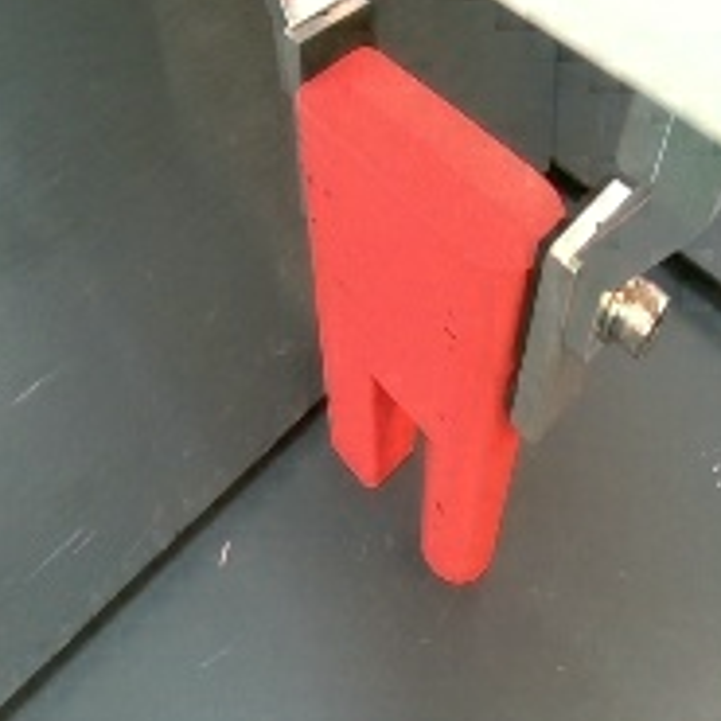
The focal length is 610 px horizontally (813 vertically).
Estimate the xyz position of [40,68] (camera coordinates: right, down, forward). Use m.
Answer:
(-0.087, -0.059, 0.173)

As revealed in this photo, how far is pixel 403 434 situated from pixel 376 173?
82 mm

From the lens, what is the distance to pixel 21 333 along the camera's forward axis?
16.9cm

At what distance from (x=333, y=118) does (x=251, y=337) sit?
0.250ft

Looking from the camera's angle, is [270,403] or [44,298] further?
[270,403]

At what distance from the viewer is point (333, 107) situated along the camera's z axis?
0.140m

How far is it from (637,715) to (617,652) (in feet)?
0.045

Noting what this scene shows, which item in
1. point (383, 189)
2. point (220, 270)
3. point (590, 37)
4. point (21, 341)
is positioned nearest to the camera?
point (590, 37)

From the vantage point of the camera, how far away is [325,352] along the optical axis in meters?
0.185

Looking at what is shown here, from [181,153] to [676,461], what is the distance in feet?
0.586

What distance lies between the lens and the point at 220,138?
19.6 centimetres

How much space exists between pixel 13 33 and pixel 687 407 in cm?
22.9

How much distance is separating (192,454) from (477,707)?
0.102 m

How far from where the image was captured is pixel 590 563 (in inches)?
7.36

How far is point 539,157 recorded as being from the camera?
0.862 ft

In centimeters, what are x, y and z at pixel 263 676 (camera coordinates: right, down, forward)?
(-2.8, 6.9, 17.5)

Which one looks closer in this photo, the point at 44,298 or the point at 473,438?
the point at 473,438

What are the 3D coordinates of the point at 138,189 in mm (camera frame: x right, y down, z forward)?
(-65, -37, 184)

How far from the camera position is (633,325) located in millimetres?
106

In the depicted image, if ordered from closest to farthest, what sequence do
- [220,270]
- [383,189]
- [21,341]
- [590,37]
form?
[590,37] < [383,189] < [21,341] < [220,270]

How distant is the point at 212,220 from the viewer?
7.65 inches

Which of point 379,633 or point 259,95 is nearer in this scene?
point 379,633

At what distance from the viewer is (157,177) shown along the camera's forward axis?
18.7 centimetres
